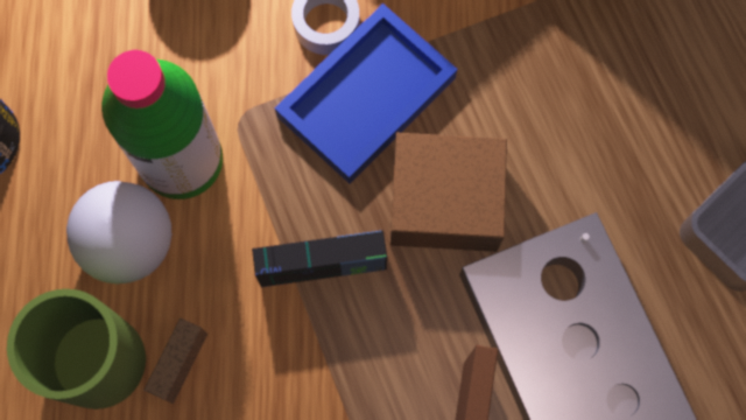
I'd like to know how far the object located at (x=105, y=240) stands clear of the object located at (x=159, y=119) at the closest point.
0.6 centimetres
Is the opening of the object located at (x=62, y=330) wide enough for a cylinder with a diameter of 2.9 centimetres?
yes
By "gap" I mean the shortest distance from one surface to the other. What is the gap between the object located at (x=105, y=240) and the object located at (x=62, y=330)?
1.6 centimetres
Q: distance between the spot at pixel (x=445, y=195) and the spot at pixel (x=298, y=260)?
10.4 centimetres
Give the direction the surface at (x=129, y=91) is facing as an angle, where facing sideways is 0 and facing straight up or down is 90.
90°
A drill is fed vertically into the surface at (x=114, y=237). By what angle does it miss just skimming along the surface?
69°
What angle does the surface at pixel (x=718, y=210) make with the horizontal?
0°
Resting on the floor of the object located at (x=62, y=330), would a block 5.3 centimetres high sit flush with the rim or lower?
yes
